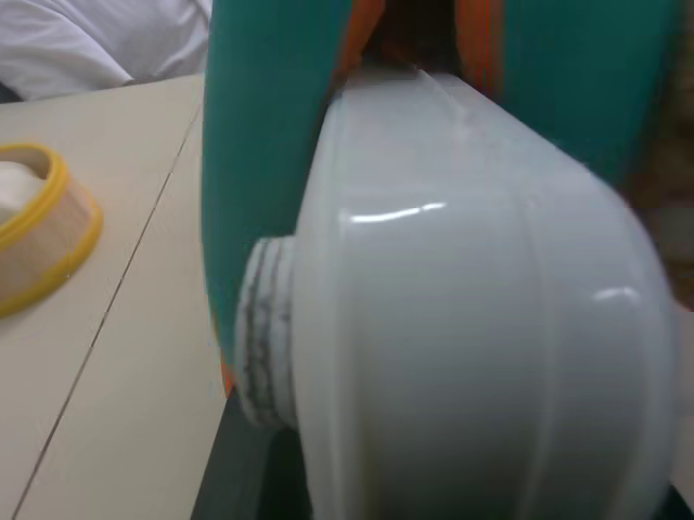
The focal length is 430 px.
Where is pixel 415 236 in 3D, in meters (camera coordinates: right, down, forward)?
(0.008, -0.003, 0.051)

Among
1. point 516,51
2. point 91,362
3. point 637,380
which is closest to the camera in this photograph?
point 637,380

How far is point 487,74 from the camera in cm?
7.0

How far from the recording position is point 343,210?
5.4cm

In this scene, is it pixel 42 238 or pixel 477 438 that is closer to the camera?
pixel 477 438

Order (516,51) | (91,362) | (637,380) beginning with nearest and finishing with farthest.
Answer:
(637,380)
(516,51)
(91,362)

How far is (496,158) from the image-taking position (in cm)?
6.2

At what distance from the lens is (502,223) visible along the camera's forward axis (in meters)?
0.051

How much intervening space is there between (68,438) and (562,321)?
0.938 feet

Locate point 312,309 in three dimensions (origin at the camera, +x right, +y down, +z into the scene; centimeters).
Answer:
(-0.4, 0.6, 5.1)

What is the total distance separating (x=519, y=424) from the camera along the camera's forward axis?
0.048 m

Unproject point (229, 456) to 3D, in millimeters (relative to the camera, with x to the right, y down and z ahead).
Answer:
(-17, 29, 62)

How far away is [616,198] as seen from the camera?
5.4 centimetres

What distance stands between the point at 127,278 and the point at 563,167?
33.5 cm

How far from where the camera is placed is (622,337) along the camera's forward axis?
0.152 feet

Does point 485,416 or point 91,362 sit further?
point 91,362

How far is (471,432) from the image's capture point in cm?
4.8

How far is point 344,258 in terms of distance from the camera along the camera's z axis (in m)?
0.051

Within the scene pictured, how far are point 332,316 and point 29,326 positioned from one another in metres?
0.347

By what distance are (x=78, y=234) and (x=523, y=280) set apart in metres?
0.381

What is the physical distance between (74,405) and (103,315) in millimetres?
69

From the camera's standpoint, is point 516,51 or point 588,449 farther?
point 516,51
